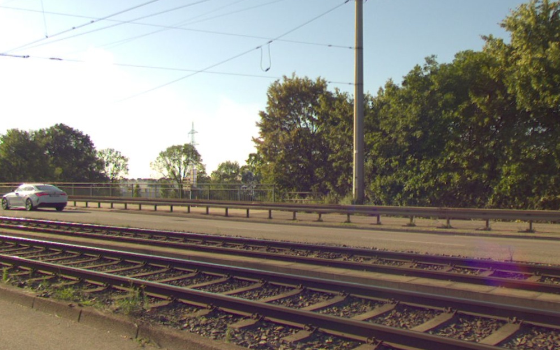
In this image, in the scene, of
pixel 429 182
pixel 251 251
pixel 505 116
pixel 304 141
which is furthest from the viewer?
pixel 304 141

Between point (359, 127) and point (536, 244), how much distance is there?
465 inches

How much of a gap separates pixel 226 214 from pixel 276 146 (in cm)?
675

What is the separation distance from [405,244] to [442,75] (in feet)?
41.2

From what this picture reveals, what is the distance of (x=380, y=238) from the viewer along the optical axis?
16.5 metres

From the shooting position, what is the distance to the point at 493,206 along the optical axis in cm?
2130

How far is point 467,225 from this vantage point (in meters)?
20.7

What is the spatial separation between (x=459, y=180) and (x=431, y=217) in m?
4.15

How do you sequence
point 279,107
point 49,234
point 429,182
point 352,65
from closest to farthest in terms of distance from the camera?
point 49,234 < point 429,182 < point 352,65 < point 279,107

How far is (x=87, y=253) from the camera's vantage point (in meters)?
10.4

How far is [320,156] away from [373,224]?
846 cm

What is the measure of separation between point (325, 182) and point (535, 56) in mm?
12903

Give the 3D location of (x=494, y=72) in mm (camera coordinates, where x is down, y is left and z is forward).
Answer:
(-4661, -10033, 25831)

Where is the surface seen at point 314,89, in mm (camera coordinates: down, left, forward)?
(-4908, -2041, 32878)

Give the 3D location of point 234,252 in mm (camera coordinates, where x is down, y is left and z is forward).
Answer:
(1359, 811, 10090)

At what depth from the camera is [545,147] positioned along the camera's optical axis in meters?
20.6

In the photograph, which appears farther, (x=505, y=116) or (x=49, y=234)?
(x=505, y=116)

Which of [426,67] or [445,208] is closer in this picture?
[445,208]

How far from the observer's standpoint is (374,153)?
86.6 feet

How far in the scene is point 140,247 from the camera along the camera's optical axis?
1198 cm

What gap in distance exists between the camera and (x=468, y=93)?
22285 mm

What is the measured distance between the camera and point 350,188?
1127 inches

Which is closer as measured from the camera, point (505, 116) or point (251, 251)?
point (251, 251)
